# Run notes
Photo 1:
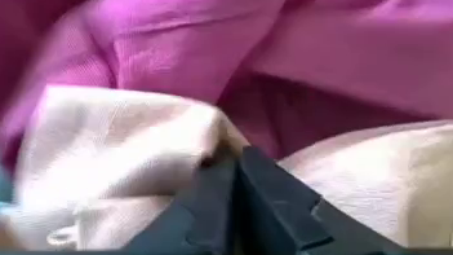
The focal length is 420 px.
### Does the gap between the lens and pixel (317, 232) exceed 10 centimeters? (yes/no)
No.

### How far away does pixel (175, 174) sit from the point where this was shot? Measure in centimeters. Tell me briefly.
Somewhere near 9.4 centimeters.

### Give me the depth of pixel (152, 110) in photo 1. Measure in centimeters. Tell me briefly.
10.1 centimeters or so.

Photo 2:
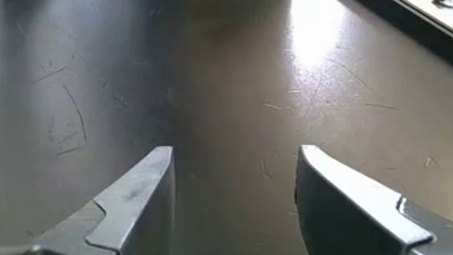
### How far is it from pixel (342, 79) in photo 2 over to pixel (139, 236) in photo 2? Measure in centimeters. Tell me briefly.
Close to 35.9 centimeters.

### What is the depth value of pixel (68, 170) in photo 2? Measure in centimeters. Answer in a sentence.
I'd say 26.4 centimeters.

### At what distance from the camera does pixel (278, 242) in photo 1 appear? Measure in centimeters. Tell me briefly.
About 7.2 centimeters.

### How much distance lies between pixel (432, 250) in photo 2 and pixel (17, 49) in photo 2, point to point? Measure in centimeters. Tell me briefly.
Close to 35.0 centimeters.

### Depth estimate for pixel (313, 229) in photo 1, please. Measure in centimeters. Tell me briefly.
6.7 centimeters from the camera.

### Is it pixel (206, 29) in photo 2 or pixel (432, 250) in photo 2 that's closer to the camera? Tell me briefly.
Looks like pixel (432, 250) in photo 2.

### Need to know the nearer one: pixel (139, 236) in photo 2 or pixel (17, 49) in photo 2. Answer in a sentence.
Pixel (139, 236) in photo 2 is closest.

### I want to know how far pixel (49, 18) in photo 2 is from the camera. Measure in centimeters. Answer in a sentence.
It's roughly 37.4 centimeters from the lens.

